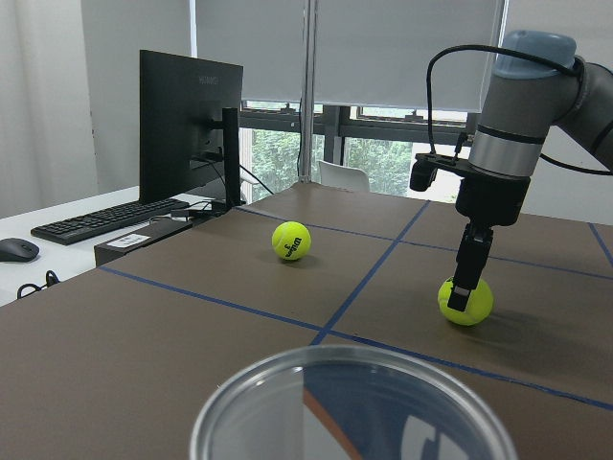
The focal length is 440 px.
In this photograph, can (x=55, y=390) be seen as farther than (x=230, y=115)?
No

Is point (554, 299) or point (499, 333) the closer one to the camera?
point (499, 333)

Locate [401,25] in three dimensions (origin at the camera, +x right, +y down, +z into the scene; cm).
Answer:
(49.4, -107.4, 231.2)

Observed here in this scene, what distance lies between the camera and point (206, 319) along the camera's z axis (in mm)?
579

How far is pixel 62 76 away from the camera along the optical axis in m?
2.049

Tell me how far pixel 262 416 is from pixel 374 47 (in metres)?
2.323

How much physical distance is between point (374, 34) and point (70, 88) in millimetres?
1537

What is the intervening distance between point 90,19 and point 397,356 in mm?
2113

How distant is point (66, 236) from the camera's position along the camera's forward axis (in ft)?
3.520

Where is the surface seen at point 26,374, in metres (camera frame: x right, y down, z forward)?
(-0.288, 0.147, 0.455)

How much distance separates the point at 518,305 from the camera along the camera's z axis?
66.5 centimetres

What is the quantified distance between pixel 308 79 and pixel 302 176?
28.5 cm

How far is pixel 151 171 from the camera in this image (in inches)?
37.12

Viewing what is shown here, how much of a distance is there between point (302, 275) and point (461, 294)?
0.268 m

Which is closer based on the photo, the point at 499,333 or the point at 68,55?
the point at 499,333

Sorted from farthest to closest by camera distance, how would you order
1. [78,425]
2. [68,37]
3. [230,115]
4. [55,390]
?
[68,37] → [230,115] → [55,390] → [78,425]

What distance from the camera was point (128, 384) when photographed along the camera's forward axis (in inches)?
17.67

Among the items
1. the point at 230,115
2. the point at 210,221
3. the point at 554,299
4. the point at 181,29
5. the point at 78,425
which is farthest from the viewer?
the point at 181,29

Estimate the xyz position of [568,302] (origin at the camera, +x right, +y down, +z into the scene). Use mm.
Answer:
(401, 108, 680)

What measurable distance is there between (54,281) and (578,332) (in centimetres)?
78.3

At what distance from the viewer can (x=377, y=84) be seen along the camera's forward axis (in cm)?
243.9

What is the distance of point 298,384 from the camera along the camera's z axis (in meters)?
0.461

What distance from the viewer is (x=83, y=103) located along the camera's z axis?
2052 mm
